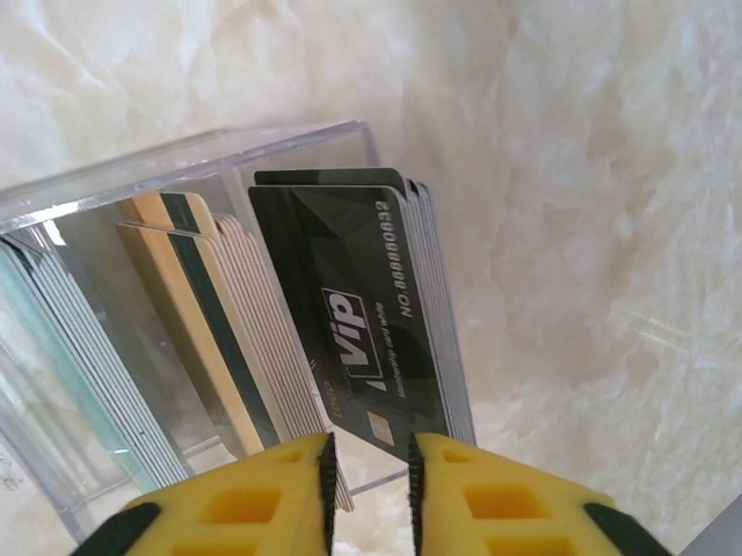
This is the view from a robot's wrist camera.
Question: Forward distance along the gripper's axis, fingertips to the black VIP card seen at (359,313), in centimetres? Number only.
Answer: 2.9

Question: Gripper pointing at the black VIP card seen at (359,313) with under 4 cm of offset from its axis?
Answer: yes

